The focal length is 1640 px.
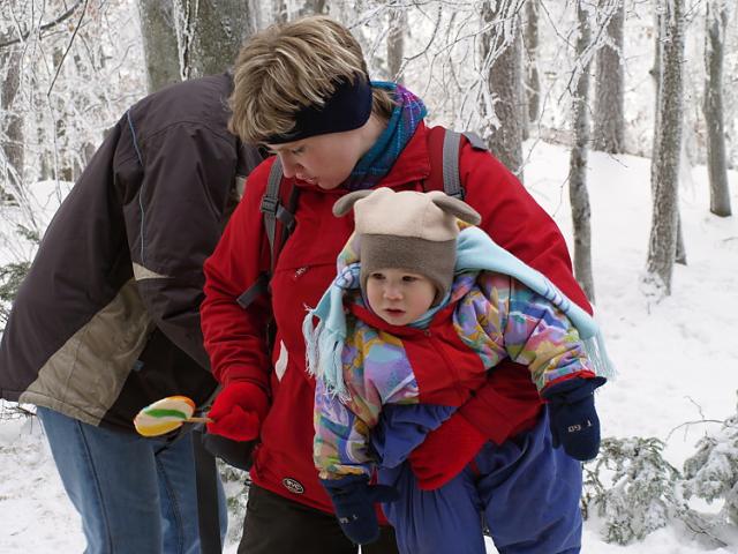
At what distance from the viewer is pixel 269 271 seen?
13.5ft

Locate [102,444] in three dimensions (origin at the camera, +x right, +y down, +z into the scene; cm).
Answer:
(-76, 48, 468)

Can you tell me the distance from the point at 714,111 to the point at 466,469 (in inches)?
825

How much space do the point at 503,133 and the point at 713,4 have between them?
287 inches

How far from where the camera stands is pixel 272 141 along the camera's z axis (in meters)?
3.53

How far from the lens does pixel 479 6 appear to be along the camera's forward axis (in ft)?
26.9

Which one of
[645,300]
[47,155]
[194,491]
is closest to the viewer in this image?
[194,491]

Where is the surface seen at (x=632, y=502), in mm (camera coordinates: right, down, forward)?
(1273, 1089, 7937)

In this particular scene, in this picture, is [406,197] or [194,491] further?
[194,491]

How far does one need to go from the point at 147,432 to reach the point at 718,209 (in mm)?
21951

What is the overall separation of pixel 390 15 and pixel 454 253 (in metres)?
8.54

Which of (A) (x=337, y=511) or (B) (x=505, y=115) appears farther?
(B) (x=505, y=115)

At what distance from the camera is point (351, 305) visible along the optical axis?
11.7 feet

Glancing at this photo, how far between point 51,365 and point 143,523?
0.59m

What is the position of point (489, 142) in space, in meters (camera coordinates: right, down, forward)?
(0.94, -1.05, 12.86)

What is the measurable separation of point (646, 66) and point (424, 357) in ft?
137

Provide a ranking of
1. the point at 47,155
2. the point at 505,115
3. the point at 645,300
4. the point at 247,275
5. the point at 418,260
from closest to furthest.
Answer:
1. the point at 418,260
2. the point at 247,275
3. the point at 505,115
4. the point at 645,300
5. the point at 47,155

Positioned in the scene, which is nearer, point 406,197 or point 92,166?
point 406,197

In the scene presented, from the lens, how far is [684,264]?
21875 millimetres

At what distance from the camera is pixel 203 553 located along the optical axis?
4543 millimetres

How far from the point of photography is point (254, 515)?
4254mm

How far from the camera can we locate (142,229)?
4277 millimetres

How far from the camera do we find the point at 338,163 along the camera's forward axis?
365cm
